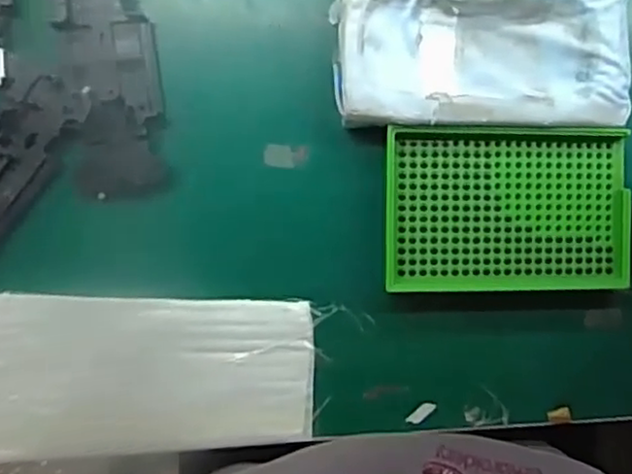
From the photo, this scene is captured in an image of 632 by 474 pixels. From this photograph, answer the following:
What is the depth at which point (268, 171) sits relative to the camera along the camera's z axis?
38.6cm

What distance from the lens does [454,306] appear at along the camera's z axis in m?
0.385

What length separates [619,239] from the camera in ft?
1.171

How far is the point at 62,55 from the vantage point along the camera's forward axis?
37.8cm

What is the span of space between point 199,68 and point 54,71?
71 millimetres

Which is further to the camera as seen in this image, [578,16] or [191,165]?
[191,165]

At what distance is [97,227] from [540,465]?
25.9cm

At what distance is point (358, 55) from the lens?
13.74 inches

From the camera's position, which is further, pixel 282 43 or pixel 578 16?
pixel 282 43

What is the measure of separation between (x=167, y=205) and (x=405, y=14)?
0.544 feet

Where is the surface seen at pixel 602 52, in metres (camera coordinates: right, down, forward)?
(0.156, -0.101, 0.337)

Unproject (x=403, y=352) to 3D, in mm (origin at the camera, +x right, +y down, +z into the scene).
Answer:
(52, 65, 388)

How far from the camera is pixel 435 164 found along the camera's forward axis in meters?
0.367

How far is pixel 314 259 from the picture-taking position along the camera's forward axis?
0.389 meters

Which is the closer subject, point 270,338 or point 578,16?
point 578,16

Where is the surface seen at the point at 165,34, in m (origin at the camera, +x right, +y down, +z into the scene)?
(-0.079, -0.112, 0.381)

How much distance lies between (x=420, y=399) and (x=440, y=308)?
5.3 centimetres

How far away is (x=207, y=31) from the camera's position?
15.06 inches

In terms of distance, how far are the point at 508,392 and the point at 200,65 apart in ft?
0.843

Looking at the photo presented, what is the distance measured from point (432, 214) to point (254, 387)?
13.8cm

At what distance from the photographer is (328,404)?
39.4 centimetres
